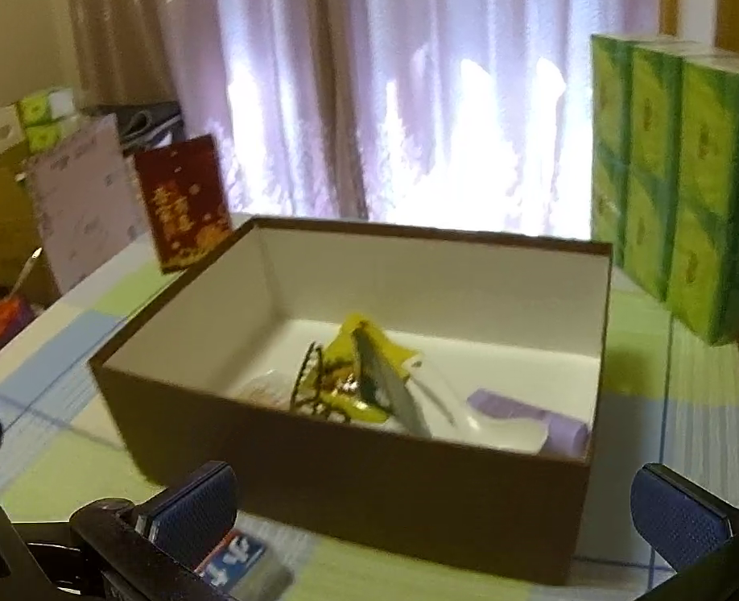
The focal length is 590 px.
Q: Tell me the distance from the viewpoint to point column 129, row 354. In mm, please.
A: roughly 435 millimeters
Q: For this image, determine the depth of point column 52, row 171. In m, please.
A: roughly 1.256 meters
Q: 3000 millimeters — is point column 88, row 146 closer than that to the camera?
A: yes
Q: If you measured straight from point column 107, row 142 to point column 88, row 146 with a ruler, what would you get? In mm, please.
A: roughly 84 millimeters
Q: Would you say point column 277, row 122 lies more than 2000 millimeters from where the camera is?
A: no
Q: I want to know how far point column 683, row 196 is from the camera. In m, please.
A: roughly 0.501 meters
